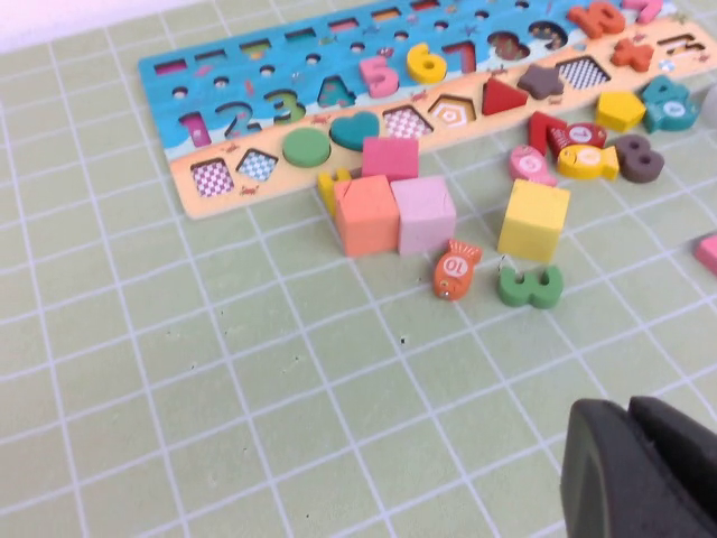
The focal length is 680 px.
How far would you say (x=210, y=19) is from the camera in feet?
1.938

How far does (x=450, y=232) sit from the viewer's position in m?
0.434

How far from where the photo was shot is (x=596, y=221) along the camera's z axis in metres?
0.460

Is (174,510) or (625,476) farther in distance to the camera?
(174,510)

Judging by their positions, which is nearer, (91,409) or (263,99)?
(91,409)

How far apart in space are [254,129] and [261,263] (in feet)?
0.407

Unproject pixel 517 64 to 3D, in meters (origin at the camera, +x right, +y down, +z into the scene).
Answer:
(0.125, -0.168, 0.547)

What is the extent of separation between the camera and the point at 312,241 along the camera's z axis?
0.450m

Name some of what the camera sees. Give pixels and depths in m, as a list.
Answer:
- board (225, 84): 0.535 m

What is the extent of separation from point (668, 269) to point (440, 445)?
19.3cm

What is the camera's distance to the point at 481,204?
1.537 feet

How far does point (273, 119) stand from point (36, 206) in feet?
0.580

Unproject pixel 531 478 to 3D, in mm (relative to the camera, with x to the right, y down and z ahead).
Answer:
(90, 107, 361)

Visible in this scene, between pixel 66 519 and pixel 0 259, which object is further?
pixel 0 259

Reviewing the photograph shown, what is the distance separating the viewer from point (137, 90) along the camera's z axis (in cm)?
53.9

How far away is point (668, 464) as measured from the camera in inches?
3.71

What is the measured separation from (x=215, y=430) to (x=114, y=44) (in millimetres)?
363

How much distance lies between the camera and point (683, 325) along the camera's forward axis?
0.414 m
